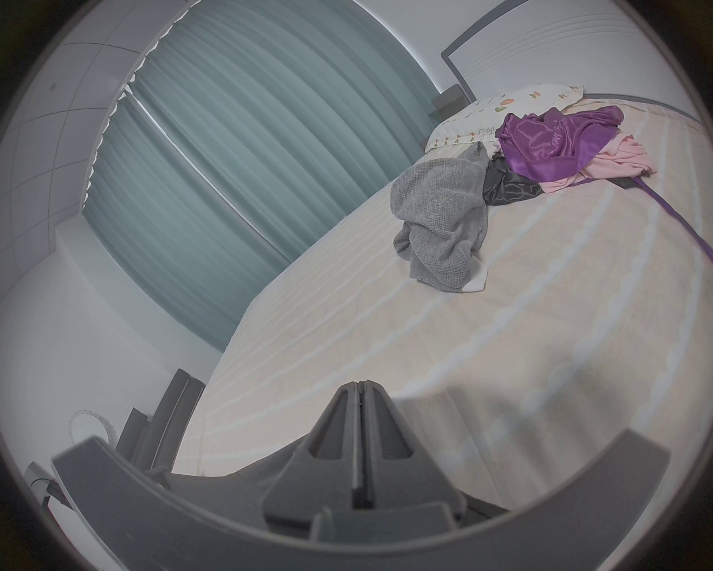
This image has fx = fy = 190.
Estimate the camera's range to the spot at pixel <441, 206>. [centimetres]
Close to 22.5 centimetres.
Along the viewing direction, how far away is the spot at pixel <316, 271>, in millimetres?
Roughly 711 millimetres from the viewpoint.
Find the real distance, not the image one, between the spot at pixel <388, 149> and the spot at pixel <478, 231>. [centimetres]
That's roughly 131.3 centimetres.
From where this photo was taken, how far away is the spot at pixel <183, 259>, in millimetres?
Around 1514 millimetres.
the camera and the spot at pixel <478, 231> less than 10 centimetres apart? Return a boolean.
false
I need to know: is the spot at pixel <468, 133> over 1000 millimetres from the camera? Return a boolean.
false
